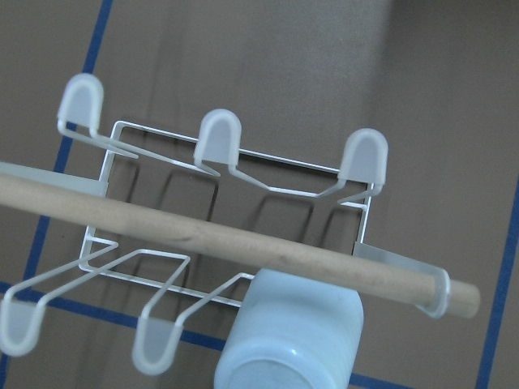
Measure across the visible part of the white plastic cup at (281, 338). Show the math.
Real size ≈ 6.1 cm
Endpoints: (232, 326), (354, 357)
Size in pixels = sqrt((354 - 232)^2 + (357 - 326)^2) = 126 px
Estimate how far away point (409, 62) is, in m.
0.33
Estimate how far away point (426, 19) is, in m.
0.33
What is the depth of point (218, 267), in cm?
32.5
